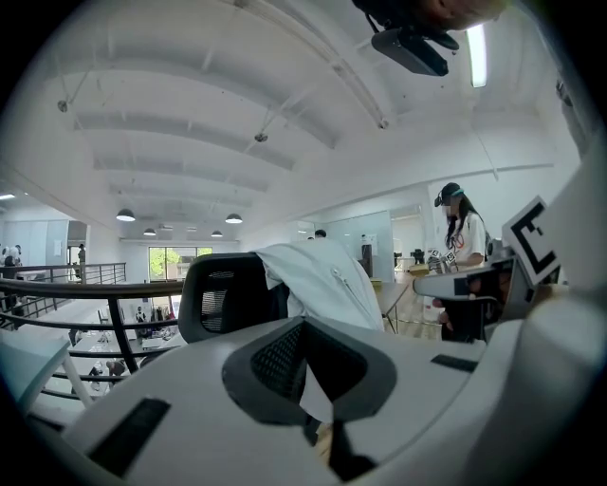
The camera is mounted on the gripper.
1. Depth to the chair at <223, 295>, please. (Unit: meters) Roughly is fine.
Looks like 0.22 m.
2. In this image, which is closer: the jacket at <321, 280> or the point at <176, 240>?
Closer: the jacket at <321, 280>
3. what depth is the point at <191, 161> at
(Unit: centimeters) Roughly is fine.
295 cm from the camera.
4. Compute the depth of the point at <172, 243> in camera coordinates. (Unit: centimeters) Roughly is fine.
Its depth is about 473 cm.
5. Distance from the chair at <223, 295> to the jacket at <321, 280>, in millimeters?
Just about 178 mm.
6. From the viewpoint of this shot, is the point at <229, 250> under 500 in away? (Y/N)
Y
